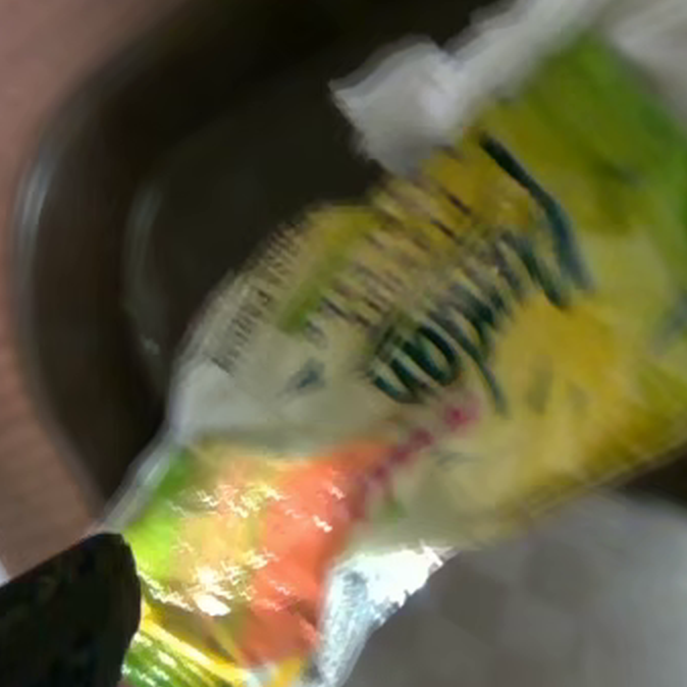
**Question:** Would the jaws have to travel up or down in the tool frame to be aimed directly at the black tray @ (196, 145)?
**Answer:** For pointing at the black tray @ (196, 145), the required vertical shift in the gripper's frame is up.

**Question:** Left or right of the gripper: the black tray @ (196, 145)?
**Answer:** Should be left.

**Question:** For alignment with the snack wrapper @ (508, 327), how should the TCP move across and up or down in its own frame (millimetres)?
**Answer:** The gripper should go 10 mm to the right and 35 mm up.

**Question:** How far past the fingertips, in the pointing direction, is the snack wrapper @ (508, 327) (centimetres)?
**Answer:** That'd be 0.6 cm.

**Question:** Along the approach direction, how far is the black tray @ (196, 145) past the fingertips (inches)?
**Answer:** 2.0 in ahead.

